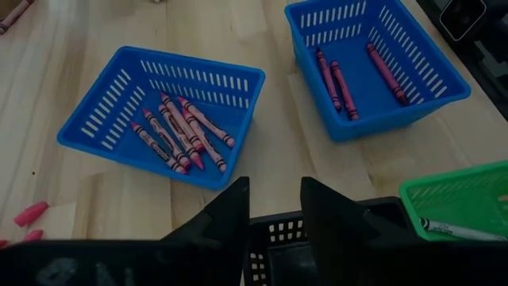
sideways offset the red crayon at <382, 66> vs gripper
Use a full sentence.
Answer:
Compared with the fingertips, the red crayon at <382, 66> sits off to the side by 5.0 inches to the right.
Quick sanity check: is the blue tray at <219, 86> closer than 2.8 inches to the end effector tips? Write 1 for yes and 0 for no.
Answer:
0
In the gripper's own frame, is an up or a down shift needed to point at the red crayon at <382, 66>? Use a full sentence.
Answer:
To aim directly at the red crayon at <382, 66>, the end effector must shift, in its own frame, up.
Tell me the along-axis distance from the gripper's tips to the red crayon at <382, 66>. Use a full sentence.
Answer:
The forward distance from the fingertips along the gripper's pointing direction to the red crayon at <382, 66> is 7.7 inches.
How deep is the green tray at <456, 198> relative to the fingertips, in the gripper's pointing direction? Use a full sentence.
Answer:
To be level with the green tray at <456, 198>, the gripper must still advance 3.4 inches.
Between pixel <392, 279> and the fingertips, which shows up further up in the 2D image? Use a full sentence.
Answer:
The fingertips are further up in the 2D image.
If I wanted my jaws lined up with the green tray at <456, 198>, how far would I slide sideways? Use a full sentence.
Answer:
Compared with the fingertips, the green tray at <456, 198> sits off to the side by 6.1 inches to the right.
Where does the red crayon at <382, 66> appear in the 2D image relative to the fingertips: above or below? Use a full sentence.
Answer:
The red crayon at <382, 66> appears above the fingertips in the 2D image.
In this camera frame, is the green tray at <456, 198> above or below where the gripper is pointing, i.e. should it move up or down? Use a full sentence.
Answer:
To be aimed dead at the green tray at <456, 198>, I should move in my camera view down.
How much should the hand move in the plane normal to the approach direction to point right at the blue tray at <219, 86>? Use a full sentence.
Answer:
Aligning the claw with the blue tray at <219, 86> in the gripper's frame takes 1.8 inches to the left and 0.9 inches up.
